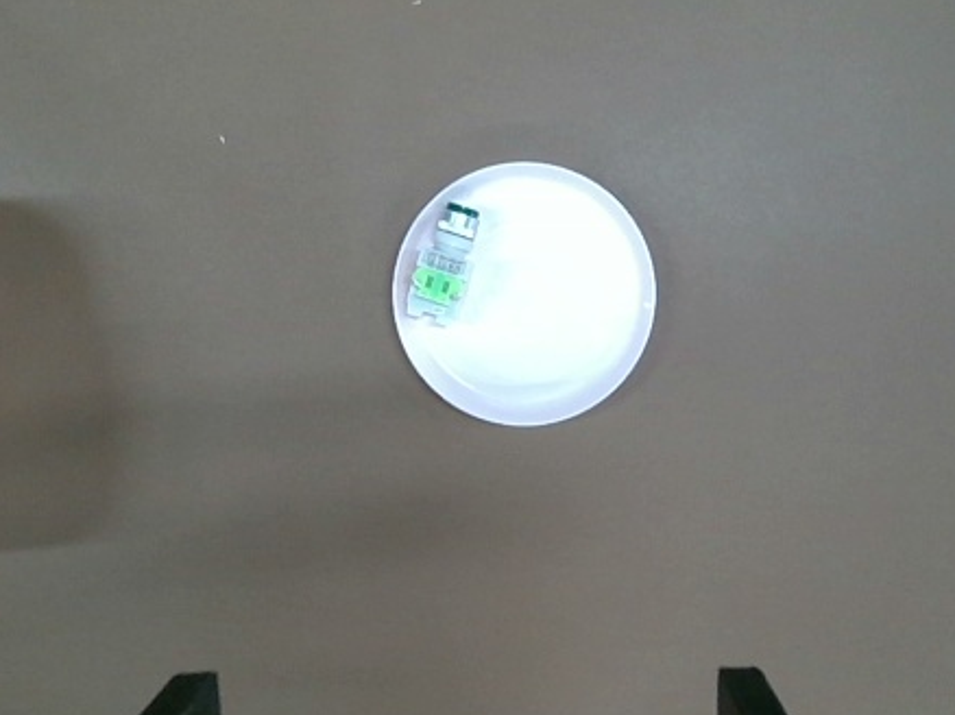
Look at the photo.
Input: please estimate depth for the white plate
[centimeters] Spell it out.
Output: sixty-one centimetres
Input: For my lab report, what is the width of the white plate (centimeters)? Spell it out.
Output: eighteen centimetres
